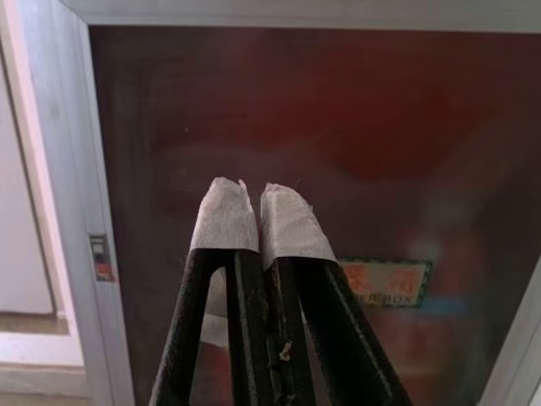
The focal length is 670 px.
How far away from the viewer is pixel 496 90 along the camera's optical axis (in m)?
0.752

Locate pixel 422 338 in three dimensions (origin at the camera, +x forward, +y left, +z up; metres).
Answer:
(0.995, -0.217, -0.197)

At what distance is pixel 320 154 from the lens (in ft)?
2.633

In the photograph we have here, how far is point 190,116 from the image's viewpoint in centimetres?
77.0

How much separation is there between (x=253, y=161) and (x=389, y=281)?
0.264 meters

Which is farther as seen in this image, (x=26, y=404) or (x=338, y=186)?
(x=26, y=404)

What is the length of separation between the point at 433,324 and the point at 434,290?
0.221 ft

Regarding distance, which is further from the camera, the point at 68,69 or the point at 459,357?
the point at 459,357

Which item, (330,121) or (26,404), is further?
(26,404)

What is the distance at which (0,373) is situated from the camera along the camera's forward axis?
1.320 m

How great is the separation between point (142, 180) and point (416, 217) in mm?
342

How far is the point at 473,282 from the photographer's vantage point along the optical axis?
92.7cm

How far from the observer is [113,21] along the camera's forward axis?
701 mm

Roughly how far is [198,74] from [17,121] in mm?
418

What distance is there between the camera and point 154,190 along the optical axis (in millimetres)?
833

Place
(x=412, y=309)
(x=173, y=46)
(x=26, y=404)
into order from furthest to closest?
1. (x=26, y=404)
2. (x=412, y=309)
3. (x=173, y=46)

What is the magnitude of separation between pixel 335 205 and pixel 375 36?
22.1cm

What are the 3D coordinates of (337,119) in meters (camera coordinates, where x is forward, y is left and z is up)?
(0.773, -0.072, 0.093)

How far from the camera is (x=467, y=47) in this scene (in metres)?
0.721

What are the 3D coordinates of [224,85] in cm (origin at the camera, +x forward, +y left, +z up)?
(74.6, 5.2, 12.9)

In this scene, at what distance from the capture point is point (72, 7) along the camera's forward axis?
691 millimetres

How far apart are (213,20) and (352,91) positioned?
0.170 metres

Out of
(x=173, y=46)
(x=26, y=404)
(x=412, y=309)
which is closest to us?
(x=173, y=46)
